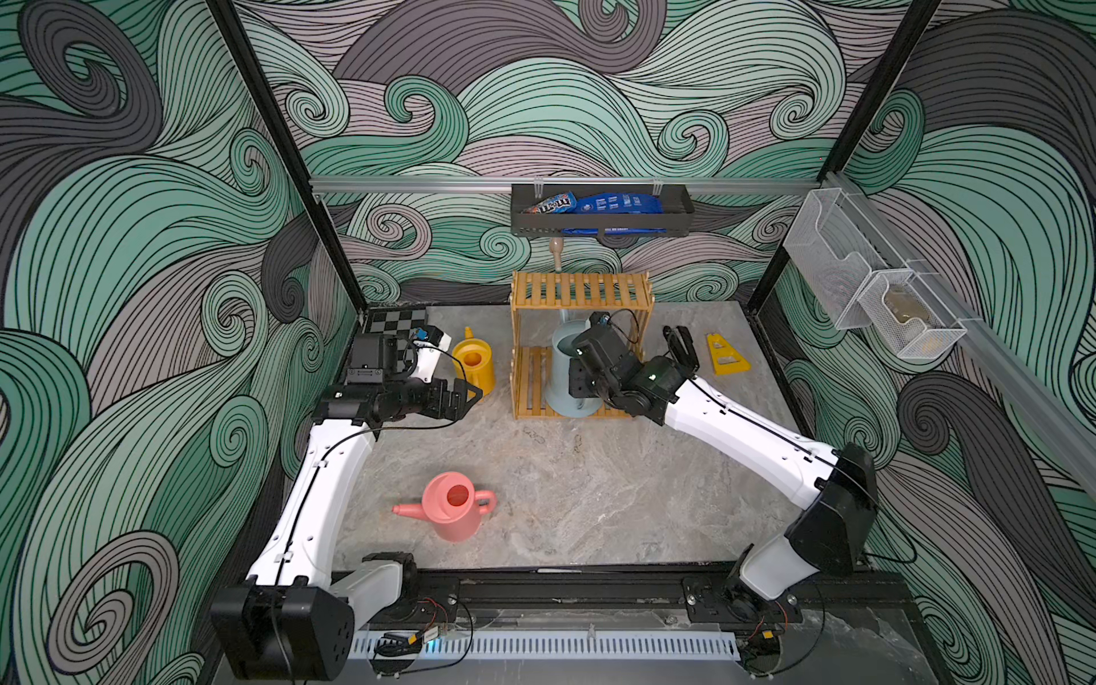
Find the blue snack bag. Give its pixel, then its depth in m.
(602, 203), 0.939 m
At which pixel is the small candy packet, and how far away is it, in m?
(561, 203), 0.934 m
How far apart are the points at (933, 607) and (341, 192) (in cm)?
144.7
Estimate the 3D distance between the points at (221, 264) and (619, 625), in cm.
94.5
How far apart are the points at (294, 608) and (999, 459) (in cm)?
93.3
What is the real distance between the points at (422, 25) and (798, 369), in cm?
114.8
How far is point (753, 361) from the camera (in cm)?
109.1
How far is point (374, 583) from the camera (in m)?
0.564
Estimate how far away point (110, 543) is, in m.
0.543
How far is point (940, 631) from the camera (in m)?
0.700
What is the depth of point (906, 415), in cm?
76.9
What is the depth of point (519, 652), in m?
0.701
